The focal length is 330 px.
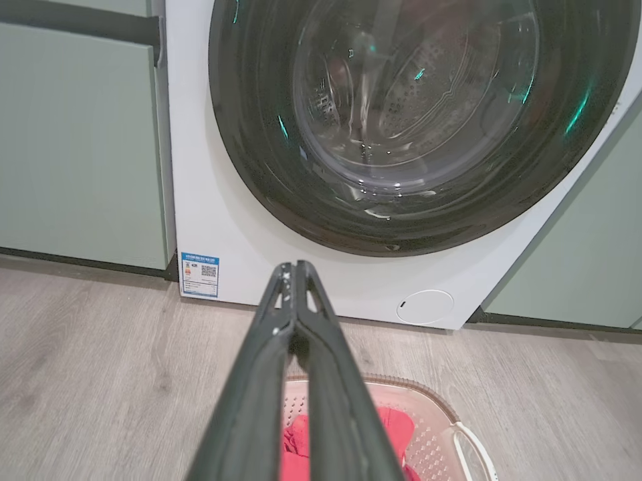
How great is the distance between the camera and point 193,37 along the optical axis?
0.376 meters

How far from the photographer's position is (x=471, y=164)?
0.481 m

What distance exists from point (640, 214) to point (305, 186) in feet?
1.985

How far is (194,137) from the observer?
0.448 m

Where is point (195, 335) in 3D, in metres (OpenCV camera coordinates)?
(-0.249, 0.188, 0.629)

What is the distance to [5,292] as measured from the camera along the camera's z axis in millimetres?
611

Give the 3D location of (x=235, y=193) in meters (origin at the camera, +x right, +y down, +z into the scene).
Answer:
(-0.133, -0.073, 0.502)

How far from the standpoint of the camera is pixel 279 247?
1.883 ft

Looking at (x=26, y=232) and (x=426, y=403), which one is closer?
(x=426, y=403)

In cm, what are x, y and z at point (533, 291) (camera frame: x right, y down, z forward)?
(45.0, 10.9, 69.9)

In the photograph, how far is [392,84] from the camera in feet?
1.455

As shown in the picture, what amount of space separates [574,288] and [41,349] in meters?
1.057

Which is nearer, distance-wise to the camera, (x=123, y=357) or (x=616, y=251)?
(x=123, y=357)

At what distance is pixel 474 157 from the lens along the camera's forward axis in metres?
0.479

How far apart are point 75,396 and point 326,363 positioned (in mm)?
625

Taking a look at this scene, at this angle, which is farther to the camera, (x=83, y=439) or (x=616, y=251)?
(x=616, y=251)

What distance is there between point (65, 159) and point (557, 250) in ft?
2.843

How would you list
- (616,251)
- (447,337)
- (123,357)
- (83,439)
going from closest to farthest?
(83,439) → (123,357) → (616,251) → (447,337)

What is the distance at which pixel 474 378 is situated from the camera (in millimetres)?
696

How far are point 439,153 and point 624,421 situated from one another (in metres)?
0.738

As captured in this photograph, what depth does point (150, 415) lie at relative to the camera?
1.621 ft

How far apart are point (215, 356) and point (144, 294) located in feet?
0.729

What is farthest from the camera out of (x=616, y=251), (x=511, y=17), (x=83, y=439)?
(x=616, y=251)
